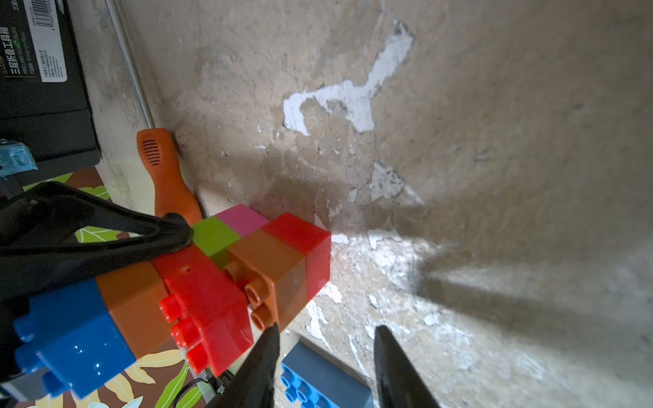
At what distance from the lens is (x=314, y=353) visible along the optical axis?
18.0cm

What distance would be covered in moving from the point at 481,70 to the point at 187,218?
20.2 cm

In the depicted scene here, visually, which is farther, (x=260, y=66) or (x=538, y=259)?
(x=260, y=66)

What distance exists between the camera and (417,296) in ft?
0.342

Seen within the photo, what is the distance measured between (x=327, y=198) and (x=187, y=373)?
0.729 metres

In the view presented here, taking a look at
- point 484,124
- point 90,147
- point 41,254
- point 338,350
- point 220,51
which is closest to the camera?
point 484,124

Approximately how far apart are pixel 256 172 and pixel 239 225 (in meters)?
0.030

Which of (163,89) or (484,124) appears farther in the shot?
(163,89)

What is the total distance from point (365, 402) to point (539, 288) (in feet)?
0.398

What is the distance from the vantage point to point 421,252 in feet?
0.313

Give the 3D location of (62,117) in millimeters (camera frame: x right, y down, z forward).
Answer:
(-318, -97, 288)

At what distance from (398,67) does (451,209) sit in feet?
0.151

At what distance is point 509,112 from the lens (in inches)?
2.51

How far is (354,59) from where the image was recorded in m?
0.083

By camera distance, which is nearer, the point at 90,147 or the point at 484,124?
the point at 484,124

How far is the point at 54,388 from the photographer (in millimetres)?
93

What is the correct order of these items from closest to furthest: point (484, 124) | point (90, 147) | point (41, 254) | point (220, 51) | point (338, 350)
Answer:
1. point (484, 124)
2. point (41, 254)
3. point (220, 51)
4. point (338, 350)
5. point (90, 147)

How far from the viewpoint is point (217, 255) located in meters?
0.121

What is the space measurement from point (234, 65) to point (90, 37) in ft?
0.724

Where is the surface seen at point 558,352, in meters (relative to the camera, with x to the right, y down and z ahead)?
(0.074, 0.044, 0.079)

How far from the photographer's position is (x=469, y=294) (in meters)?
0.090

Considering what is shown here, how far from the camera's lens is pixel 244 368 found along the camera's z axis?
0.235ft

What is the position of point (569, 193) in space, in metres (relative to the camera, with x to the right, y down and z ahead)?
(0.062, -0.002, 0.063)
